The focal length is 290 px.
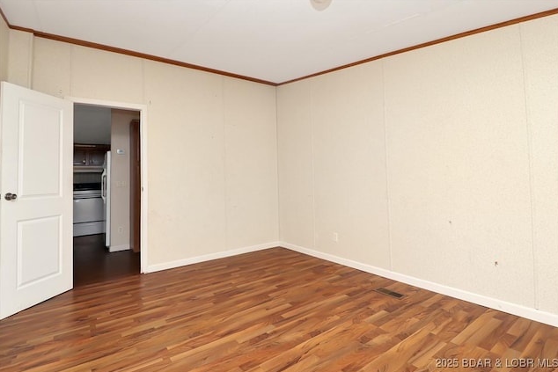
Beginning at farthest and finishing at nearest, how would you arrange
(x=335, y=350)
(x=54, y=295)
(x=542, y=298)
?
(x=54, y=295) > (x=542, y=298) > (x=335, y=350)

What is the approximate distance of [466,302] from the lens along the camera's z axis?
2976 millimetres

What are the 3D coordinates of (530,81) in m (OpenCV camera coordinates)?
(2.26, -0.94, 2.64)

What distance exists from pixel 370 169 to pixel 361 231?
859mm

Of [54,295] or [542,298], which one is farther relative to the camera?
[54,295]

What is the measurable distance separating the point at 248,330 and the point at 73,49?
365cm

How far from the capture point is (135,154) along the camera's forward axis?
5.19m

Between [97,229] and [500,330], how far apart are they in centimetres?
742

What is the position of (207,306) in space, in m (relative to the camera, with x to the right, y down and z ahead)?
(-0.71, 1.19, 2.91)

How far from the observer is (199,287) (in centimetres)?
342

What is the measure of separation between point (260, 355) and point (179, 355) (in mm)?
578

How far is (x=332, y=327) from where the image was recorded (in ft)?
8.10

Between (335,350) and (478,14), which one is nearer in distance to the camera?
(335,350)

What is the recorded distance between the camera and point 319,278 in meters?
3.66

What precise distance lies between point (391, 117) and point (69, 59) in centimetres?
386

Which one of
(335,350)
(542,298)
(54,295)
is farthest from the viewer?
(54,295)

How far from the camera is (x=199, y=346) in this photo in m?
2.21

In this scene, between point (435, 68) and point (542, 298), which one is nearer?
point (542, 298)

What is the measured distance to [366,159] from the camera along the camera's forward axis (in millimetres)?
3901

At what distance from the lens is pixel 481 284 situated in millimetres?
2929

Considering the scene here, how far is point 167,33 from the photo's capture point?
3.22 m

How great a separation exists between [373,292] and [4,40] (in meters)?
4.52

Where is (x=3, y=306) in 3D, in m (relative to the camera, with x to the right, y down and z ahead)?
(-2.47, 1.08, 2.65)
